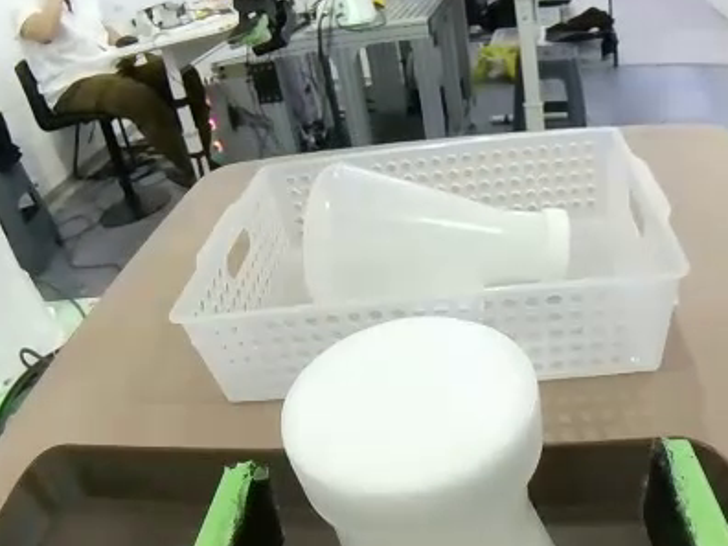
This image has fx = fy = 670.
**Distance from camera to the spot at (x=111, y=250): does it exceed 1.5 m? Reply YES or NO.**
YES

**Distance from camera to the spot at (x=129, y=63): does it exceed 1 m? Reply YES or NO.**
YES

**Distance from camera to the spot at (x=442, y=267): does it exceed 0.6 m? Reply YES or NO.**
NO

